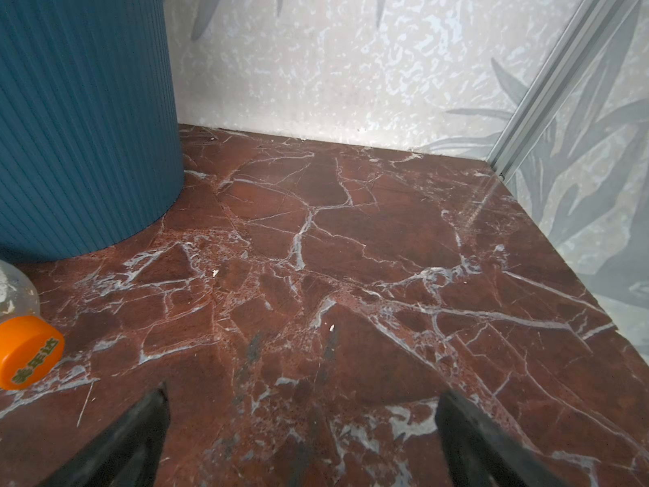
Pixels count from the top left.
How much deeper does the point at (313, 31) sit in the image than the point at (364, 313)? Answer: 136 mm.
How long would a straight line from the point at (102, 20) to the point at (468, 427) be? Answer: 238 mm.
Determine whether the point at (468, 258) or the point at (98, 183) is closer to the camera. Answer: The point at (98, 183).
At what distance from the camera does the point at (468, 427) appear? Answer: 80 mm.
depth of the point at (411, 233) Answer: 293 mm.
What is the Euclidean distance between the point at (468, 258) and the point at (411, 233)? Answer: 57 mm.
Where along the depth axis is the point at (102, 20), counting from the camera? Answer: 141 mm.
